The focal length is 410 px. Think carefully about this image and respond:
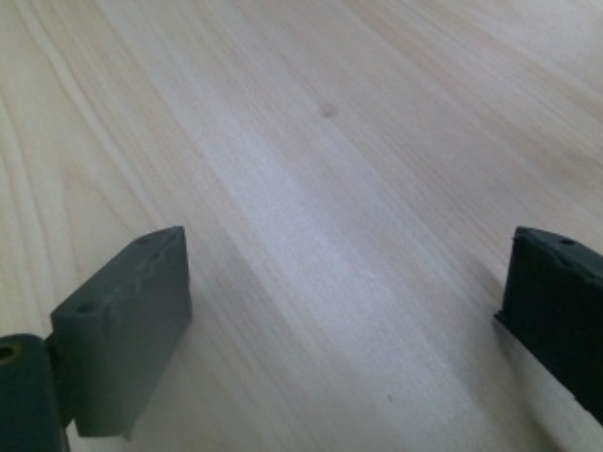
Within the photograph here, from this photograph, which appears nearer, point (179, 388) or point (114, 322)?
point (114, 322)

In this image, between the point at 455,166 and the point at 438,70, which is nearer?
the point at 455,166

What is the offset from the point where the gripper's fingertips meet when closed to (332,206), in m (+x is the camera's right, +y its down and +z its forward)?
(-0.002, -0.012, 0.005)

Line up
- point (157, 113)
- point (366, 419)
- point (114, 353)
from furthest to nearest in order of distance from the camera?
point (157, 113)
point (366, 419)
point (114, 353)

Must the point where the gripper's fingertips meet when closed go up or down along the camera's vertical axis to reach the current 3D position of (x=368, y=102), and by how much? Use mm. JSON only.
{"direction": "up", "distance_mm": 48}

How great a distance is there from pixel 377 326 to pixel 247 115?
3.11 inches

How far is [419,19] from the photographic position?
0.157 m

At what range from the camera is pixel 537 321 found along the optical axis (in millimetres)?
77

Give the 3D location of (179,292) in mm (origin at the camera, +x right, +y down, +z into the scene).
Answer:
(-25, 14, 85)

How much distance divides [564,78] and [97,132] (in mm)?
159

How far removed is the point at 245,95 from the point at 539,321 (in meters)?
0.110

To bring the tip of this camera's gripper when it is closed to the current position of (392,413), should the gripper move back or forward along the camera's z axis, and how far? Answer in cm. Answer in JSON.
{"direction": "back", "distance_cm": 2.1}

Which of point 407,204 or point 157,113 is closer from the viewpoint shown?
point 407,204

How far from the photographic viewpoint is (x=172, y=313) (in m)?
0.081

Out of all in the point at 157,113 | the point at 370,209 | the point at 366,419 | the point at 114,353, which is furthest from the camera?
the point at 157,113

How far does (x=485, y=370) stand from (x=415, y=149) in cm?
6.6

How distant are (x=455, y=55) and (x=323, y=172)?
0.234ft

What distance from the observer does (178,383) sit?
0.096 metres

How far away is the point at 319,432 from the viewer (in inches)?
3.53

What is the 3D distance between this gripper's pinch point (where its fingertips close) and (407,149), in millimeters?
40

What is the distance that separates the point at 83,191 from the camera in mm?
123

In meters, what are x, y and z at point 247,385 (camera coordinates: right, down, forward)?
(-0.012, 0.037, 0.095)

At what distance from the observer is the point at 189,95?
141 mm

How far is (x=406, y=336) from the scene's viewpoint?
9.9 centimetres

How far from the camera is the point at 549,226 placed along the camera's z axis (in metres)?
0.112

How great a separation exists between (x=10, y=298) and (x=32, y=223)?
0.074 ft

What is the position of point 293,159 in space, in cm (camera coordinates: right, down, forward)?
(-0.2, -2.1, 12.6)
